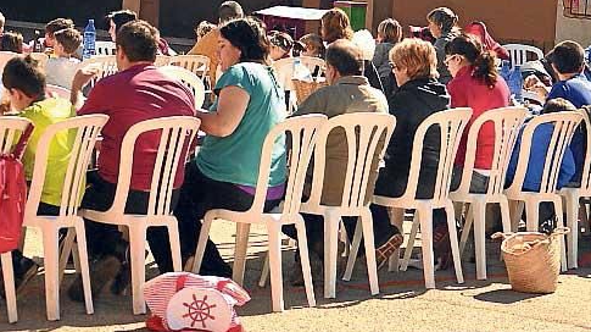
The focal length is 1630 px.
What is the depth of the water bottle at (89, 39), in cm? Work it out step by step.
Opposite edges: (90, 19), (88, 58)
Actual span ~ 32.4 cm
Span in the image = sqrt((90 - 88)**2 + (58 - 19)**2) = 39 px
Distance from the camera = focal length * actual span / span in the image = 1630 * 32.4 / 39 = 1354.2 cm
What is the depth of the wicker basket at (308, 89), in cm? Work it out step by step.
Opposite edges: (291, 83), (327, 83)
Actual span ~ 22.5 cm
Span in the image = 327 - 291 = 36 px
Distance from the camera = focal length * actual span / span in the image = 1630 * 22.5 / 36 = 1018.8 cm
